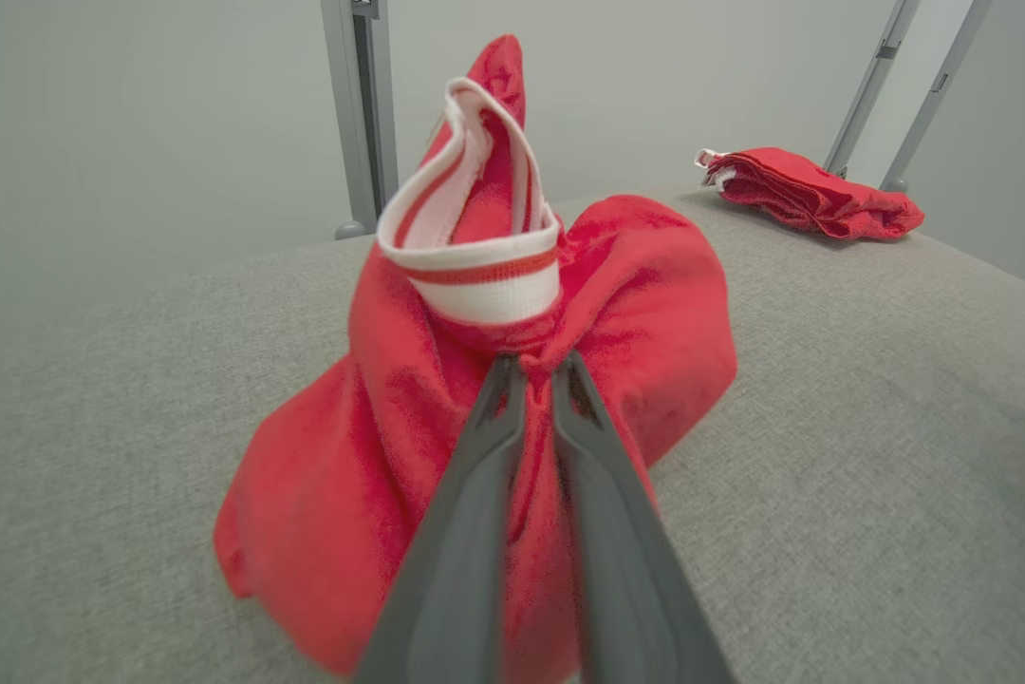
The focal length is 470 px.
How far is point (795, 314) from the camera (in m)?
0.28
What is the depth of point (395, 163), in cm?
57.8
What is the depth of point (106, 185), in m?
0.43
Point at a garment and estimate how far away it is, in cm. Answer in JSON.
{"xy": [768, 179], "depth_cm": 38.7}
